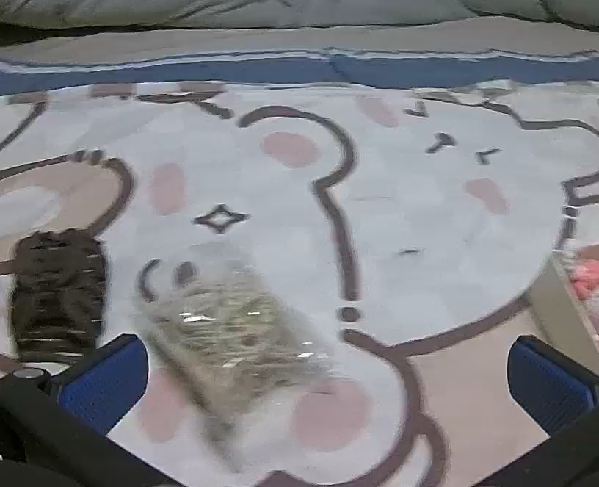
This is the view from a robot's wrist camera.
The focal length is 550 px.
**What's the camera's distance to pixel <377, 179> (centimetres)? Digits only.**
43.7

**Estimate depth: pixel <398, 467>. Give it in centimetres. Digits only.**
27.7

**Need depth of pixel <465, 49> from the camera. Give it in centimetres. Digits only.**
64.5

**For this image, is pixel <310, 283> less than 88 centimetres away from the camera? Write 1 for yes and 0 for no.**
1

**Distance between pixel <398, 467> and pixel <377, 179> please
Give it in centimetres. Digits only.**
23.6

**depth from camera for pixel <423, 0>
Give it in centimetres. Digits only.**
67.6

